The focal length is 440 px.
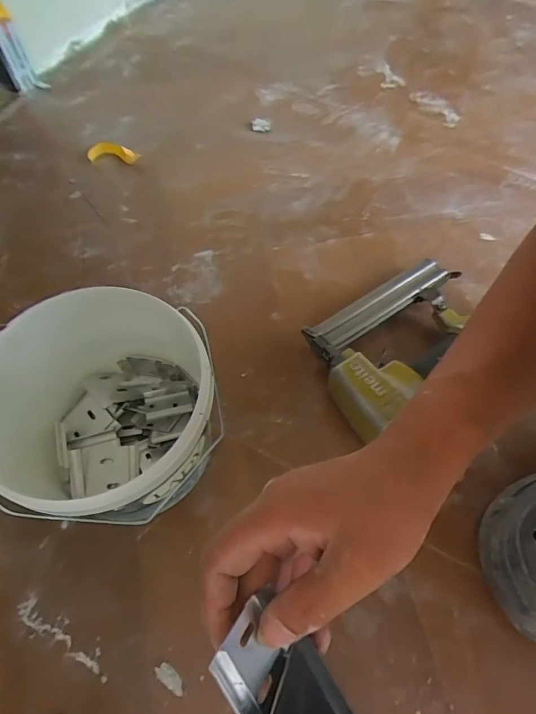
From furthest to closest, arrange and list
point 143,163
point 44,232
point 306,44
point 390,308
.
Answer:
point 306,44, point 143,163, point 44,232, point 390,308

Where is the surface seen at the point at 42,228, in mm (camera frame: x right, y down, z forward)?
(-331, -189, 640)

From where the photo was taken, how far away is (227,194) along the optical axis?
671 mm

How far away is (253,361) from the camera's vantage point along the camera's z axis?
21.08 inches

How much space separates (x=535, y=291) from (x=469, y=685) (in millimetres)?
346

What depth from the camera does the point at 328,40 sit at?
869mm

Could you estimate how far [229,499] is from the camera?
45.7 cm

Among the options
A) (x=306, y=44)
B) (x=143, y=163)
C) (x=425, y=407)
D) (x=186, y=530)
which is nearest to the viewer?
(x=425, y=407)

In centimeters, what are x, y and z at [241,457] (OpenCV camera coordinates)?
(-2.9, 11.0, 47.7)

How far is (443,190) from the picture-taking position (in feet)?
2.224

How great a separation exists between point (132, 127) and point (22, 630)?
726mm

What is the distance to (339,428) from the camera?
1.591 ft

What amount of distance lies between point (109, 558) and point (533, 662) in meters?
0.403

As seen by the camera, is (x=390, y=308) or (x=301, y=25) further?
(x=301, y=25)

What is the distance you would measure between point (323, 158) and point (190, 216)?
9.50 inches

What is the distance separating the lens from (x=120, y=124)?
746 mm

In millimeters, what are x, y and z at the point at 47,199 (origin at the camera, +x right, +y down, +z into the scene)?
(-338, -242, 669)

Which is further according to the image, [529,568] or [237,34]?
[237,34]

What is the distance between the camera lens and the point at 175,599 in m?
0.412

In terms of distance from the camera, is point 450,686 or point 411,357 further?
point 411,357

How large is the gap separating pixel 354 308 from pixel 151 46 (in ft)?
2.442

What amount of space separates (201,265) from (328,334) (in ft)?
0.705

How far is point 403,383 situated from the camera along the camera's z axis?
46.6 cm
